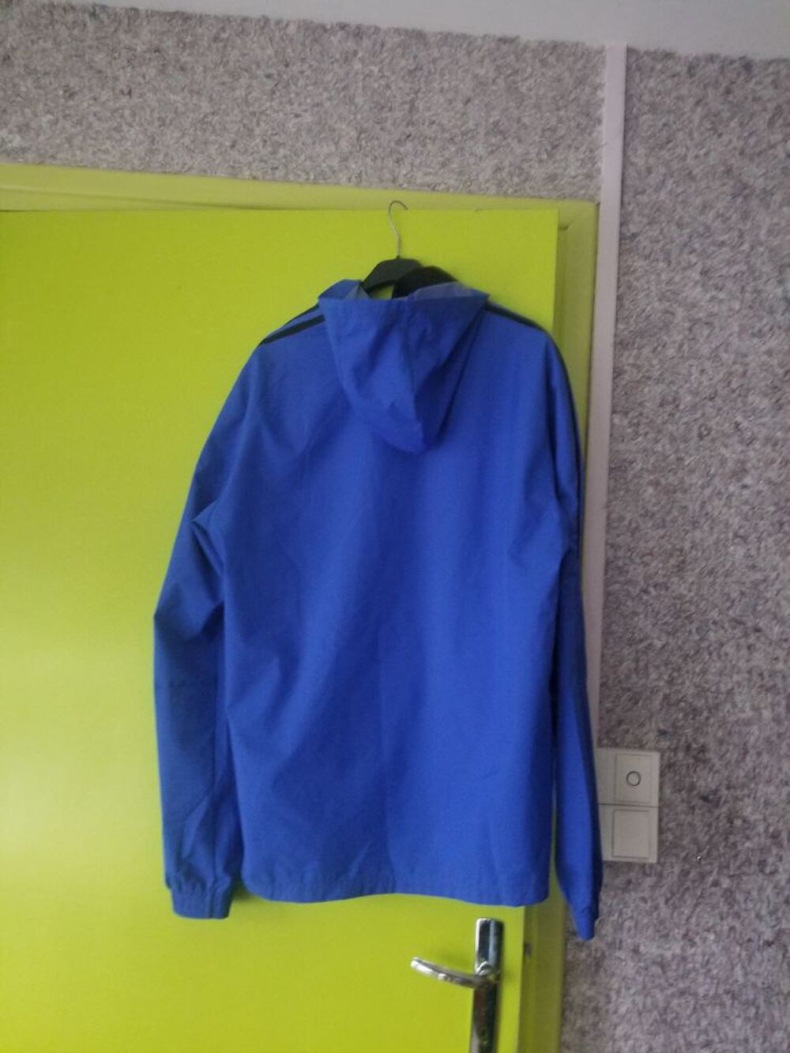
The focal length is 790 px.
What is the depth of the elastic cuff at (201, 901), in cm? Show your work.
Edge pixels: (170, 900), (233, 900)
Real size ~ 8.0 cm
Size in pixels = 233 - 170 = 63 px
Distance from the camera = focal length * real size / size in pixels = 790 * 8.0 / 63 = 100.3 cm
